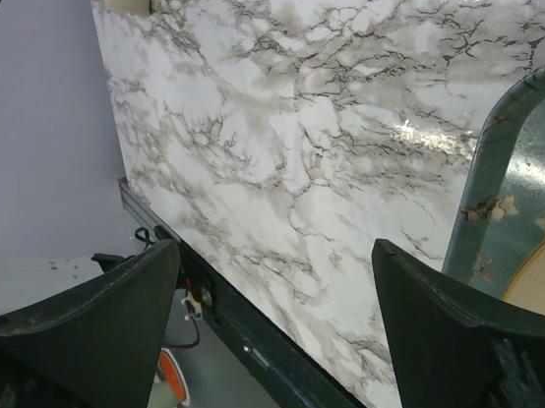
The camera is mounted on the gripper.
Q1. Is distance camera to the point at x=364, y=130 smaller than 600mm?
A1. Yes

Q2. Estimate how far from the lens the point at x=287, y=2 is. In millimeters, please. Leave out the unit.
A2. 278

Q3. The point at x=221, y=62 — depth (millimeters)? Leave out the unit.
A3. 373

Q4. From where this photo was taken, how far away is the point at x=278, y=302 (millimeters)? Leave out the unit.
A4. 431

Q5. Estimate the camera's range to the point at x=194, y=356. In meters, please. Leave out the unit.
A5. 0.760

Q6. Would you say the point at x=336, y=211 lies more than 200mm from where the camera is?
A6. Yes

